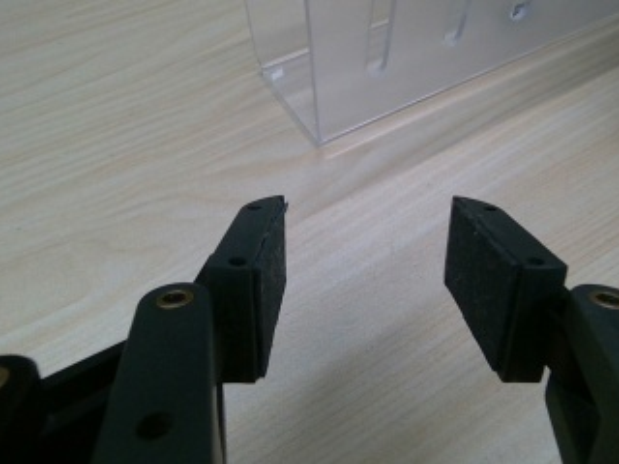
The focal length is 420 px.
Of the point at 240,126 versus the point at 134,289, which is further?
the point at 240,126

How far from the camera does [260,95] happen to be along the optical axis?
208mm

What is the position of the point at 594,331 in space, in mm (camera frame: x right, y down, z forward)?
(44, 15, 61)

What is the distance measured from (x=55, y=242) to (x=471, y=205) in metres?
0.155

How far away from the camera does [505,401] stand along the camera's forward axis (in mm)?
123

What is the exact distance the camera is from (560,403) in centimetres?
7.0

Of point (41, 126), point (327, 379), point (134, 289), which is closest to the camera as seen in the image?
point (327, 379)

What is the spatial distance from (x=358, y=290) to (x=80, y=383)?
0.314 feet

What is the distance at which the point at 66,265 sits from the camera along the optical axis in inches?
6.40

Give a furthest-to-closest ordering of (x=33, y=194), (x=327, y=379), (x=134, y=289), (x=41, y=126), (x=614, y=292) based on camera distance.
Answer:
1. (x=41, y=126)
2. (x=33, y=194)
3. (x=134, y=289)
4. (x=327, y=379)
5. (x=614, y=292)

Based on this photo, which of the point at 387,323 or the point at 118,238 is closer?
the point at 387,323

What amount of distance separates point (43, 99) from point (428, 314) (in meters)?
0.211

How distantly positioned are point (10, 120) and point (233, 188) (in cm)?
12.1

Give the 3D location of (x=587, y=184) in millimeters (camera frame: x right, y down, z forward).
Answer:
(116, -20, 166)

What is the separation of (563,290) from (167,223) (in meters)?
0.141

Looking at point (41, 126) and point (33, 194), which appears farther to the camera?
point (41, 126)

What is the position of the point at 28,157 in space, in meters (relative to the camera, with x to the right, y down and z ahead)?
(-0.126, -0.033, 0.195)

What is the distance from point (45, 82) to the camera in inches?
8.83

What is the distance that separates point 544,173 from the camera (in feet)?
0.559

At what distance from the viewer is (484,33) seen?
181 millimetres

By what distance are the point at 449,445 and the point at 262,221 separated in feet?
0.278

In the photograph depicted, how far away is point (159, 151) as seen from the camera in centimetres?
19.1

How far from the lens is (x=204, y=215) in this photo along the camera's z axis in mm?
171
